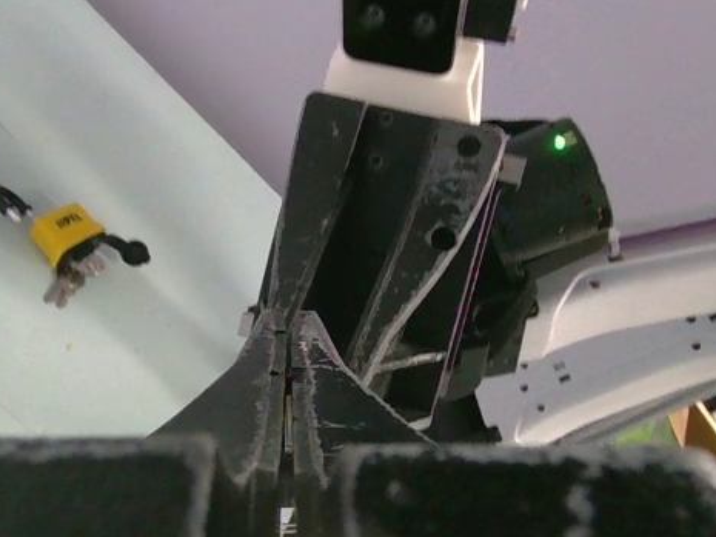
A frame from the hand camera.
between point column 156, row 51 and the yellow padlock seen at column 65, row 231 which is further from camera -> point column 156, row 51
